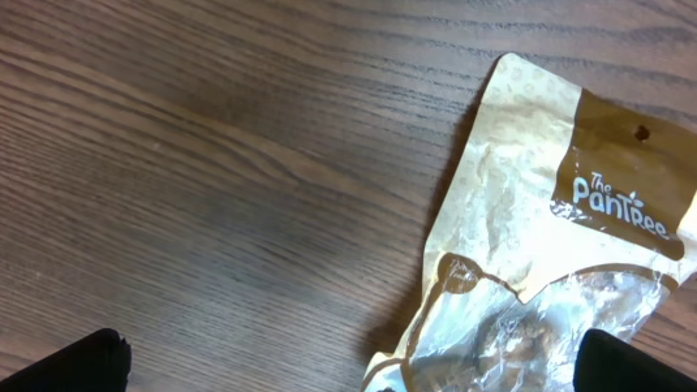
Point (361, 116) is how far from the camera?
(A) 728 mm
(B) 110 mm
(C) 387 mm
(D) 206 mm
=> (D)
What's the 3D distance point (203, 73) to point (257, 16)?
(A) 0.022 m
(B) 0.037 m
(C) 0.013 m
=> (B)
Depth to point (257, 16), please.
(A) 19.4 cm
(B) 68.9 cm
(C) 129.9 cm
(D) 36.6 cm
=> (A)
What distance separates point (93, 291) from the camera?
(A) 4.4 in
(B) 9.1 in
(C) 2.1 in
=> (B)
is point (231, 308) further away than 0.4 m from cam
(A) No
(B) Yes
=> (A)
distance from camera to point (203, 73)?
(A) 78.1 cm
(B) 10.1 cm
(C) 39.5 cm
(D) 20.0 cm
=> (D)
